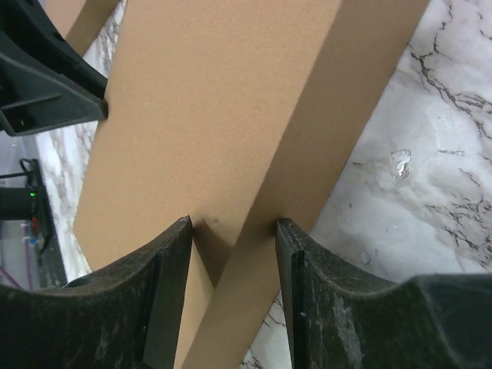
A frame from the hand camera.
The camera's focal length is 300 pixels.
Query: Where is the brown cardboard box at (243, 101) left-right relative to the gripper fingers, and how far?
Result: right: 0.5 cm
Query: In the approach direction, what's the distance between the fingertips and the brown cardboard box at (243, 101)?
Result: 3.4 cm
